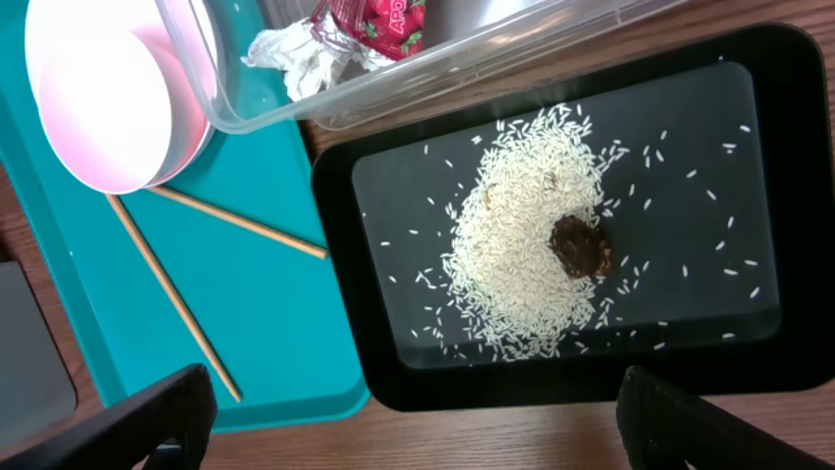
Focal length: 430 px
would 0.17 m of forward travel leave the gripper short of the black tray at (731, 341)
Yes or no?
no
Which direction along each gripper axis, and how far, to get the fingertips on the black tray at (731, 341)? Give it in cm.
Go 19.5 cm to the right, 9.7 cm down and 13.8 cm forward.
